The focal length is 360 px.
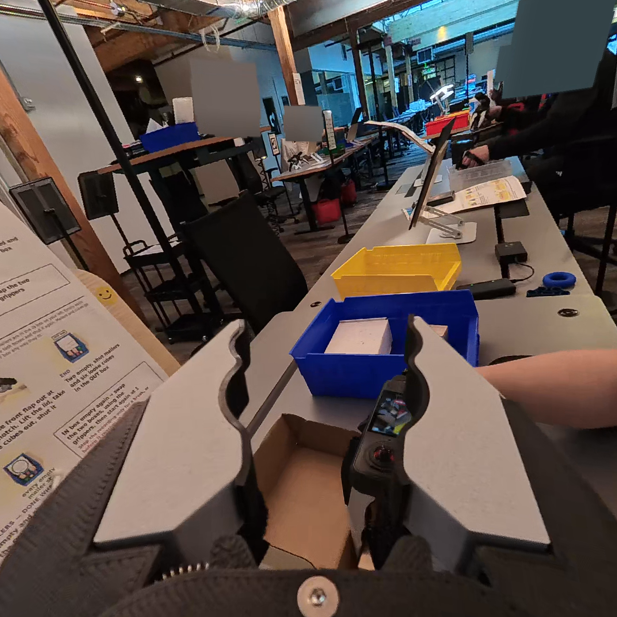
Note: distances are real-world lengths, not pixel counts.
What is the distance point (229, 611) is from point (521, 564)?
4.6 centimetres

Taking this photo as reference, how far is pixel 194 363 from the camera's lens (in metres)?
0.106

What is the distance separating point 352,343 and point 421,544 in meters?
0.622

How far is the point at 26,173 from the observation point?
2.603 metres

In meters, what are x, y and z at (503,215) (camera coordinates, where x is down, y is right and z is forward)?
(-0.345, 0.752, 1.380)

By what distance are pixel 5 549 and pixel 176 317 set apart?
3.146 metres

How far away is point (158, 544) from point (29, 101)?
5851 mm

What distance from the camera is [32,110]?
4.501m

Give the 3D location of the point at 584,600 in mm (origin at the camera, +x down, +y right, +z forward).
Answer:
(44, 41, 46)

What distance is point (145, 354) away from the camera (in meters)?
0.472

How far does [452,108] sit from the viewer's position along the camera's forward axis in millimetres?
4779

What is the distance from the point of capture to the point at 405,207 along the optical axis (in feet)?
6.175

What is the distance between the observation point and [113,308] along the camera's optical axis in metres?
0.471

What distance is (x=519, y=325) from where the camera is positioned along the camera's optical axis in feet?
2.224

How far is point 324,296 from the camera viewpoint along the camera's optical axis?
1.135 metres

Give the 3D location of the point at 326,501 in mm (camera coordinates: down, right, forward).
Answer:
(217, 21, 371)

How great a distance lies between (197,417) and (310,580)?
0.158 feet
